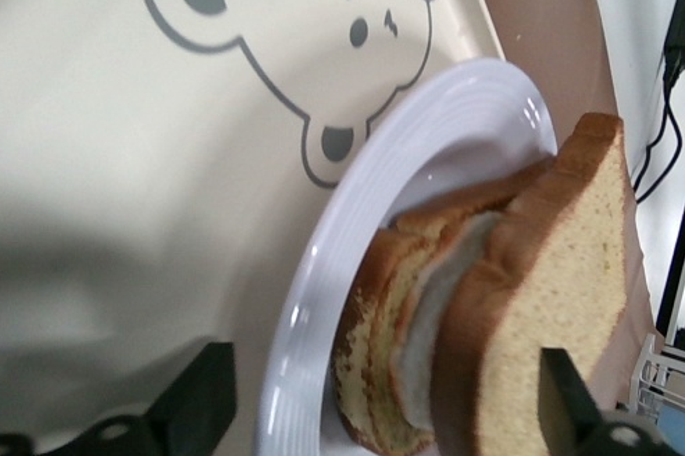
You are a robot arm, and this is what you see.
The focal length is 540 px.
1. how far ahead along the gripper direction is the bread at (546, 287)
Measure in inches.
1.3 in
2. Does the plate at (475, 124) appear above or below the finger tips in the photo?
above
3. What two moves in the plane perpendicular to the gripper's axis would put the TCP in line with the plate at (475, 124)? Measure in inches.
1.2 in right, 3.1 in up
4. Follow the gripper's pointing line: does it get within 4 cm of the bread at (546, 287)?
no
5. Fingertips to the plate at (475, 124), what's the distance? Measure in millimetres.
99 mm
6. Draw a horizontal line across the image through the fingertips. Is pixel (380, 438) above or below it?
below
